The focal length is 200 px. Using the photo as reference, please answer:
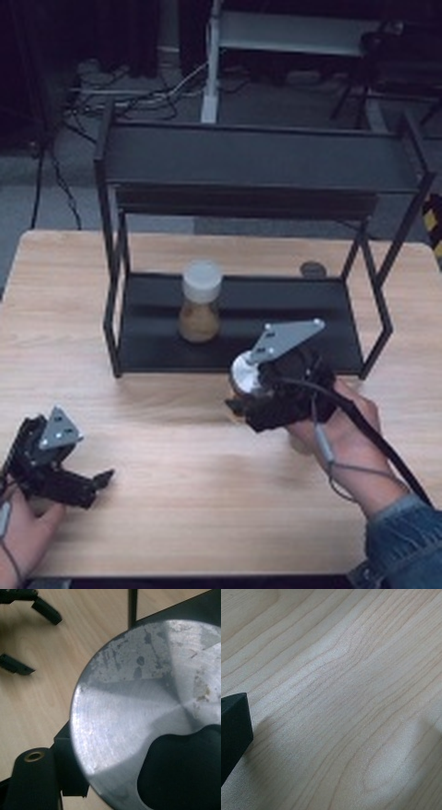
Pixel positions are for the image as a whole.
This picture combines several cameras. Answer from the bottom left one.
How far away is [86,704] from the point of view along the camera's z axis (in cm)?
7.3

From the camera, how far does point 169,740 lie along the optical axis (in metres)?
0.065

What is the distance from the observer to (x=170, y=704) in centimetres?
6.8

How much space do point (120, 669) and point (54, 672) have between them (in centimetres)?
21.9

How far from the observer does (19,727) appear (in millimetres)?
252

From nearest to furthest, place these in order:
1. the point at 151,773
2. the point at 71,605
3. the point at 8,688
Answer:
the point at 151,773, the point at 8,688, the point at 71,605

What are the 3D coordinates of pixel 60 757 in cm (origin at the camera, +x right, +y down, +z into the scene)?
(-1.8, 2.1, 7.8)

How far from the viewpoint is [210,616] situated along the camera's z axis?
0.299m

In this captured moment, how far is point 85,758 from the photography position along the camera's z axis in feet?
0.223

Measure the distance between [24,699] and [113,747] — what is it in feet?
0.739

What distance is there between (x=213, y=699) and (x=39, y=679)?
24.6 centimetres

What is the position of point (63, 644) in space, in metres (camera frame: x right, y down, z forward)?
(-0.064, -0.077, 0.295)

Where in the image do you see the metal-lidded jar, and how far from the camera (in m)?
(183, 713), 0.067 m

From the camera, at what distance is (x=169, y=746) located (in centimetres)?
6.5

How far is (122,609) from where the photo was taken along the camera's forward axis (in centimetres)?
31.7

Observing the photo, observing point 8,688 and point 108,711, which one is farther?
point 8,688

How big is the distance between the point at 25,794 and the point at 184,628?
0.249 feet

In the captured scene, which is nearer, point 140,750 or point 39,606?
point 140,750
